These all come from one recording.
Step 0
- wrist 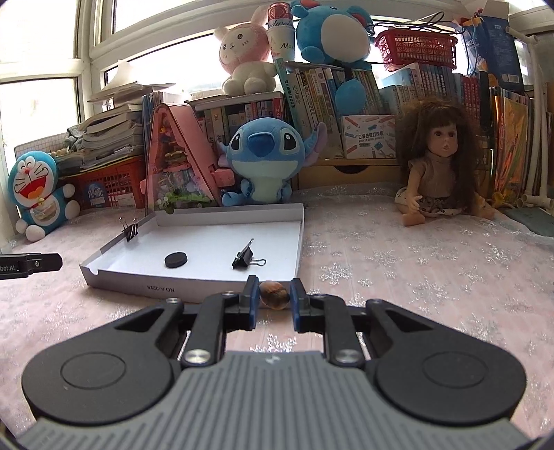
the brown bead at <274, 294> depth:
13.0cm
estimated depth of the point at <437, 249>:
31.1cm
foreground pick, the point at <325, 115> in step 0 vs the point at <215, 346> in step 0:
the point at <215, 346> in step 0
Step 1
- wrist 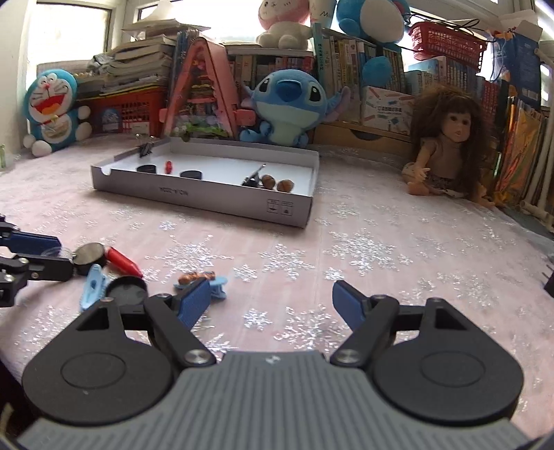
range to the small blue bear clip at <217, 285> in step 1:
16.8cm
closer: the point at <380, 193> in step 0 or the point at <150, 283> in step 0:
the point at <150, 283> in step 0
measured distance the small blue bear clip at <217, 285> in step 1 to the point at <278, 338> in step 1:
5.4cm
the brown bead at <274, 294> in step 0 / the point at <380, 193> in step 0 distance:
44.3cm
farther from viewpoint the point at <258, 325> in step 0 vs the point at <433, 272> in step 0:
the point at <433, 272> in step 0
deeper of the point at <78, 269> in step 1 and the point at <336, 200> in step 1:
the point at <336, 200> in step 1
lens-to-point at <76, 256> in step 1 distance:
16.6cm
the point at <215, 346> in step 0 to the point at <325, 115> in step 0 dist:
58.3cm
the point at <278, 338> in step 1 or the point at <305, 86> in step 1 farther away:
the point at <305, 86> in step 1
